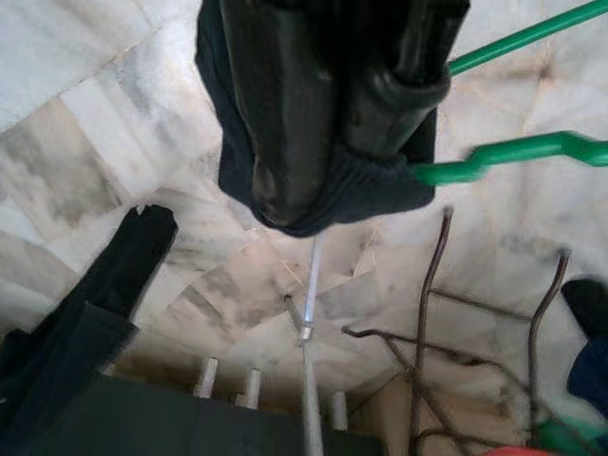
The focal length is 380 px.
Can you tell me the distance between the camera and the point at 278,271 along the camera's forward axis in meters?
1.207

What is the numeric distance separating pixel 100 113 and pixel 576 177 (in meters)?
1.189

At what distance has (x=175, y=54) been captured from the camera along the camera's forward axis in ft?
2.660

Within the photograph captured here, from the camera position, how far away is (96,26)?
780 millimetres

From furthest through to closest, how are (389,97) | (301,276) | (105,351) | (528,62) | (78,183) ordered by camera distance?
1. (301,276)
2. (78,183)
3. (528,62)
4. (105,351)
5. (389,97)

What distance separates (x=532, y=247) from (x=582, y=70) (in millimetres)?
495

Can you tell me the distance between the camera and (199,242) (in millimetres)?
1142

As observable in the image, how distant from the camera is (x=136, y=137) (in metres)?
0.928

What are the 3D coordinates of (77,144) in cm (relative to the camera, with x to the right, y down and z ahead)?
(-56.4, -22.3, 94.7)

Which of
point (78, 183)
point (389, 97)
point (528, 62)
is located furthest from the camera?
point (78, 183)

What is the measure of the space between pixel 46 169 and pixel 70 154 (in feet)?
0.320

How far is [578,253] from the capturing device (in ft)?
3.712

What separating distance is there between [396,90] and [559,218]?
118.0cm

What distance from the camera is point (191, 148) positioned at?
0.943 m

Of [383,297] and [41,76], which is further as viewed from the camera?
[383,297]

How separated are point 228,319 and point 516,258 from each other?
97.2 centimetres

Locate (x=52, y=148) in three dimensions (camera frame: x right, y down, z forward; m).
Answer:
(-0.632, -0.216, 0.956)

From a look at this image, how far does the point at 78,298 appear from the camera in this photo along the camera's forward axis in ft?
2.354

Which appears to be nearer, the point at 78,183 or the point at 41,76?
the point at 41,76

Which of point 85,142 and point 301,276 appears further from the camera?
point 301,276

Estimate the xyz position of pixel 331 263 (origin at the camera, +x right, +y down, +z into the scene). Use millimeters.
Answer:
(83, 89, 1163)

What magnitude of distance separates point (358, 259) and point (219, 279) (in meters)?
0.453

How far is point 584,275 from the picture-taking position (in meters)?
1.183
